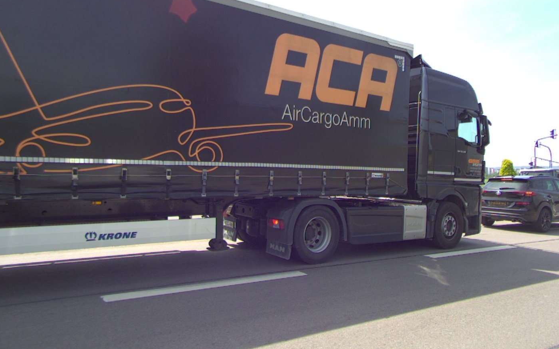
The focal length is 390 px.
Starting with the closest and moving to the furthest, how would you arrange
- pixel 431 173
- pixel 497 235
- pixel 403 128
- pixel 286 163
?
pixel 286 163 < pixel 403 128 < pixel 431 173 < pixel 497 235

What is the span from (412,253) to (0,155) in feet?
22.6

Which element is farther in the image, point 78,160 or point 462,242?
point 462,242

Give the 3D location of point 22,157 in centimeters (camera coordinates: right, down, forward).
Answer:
(-288, -18, 427)

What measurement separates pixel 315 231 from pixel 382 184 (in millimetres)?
1635

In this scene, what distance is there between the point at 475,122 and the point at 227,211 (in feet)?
19.8

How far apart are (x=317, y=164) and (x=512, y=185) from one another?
8.50 metres

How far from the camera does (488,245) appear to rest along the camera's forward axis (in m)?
9.00

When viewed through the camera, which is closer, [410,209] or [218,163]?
[218,163]

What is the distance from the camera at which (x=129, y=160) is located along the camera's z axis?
4930 millimetres

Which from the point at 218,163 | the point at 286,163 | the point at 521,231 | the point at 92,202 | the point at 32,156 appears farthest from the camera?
the point at 521,231

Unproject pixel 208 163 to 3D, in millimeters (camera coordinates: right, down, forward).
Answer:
(-1007, -155, 5534)

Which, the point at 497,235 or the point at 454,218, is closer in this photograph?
the point at 454,218

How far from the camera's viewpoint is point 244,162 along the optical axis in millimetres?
5888

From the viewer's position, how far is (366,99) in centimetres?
730

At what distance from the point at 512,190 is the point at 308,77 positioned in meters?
8.78

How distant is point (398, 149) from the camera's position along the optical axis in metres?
7.78

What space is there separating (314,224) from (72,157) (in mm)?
4055

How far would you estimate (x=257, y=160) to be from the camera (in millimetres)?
5999

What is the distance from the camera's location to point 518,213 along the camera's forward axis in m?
12.0

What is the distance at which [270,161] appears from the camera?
6128 mm

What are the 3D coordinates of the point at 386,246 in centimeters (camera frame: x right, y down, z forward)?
(221, 143, 830)

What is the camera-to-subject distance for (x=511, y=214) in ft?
40.6
